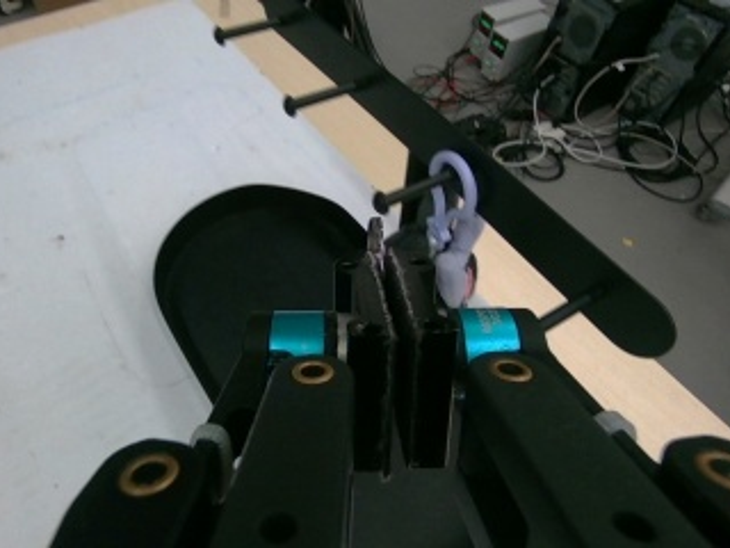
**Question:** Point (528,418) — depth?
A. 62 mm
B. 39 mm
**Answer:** A

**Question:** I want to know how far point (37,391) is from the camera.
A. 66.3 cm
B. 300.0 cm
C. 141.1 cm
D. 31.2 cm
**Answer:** D

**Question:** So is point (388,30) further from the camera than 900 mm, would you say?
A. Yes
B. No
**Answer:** A

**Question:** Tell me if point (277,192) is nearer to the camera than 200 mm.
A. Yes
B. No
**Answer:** B

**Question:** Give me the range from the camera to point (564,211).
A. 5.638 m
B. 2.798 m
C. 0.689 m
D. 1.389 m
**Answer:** D

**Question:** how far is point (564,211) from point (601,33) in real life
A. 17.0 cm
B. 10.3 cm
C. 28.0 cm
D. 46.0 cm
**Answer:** D

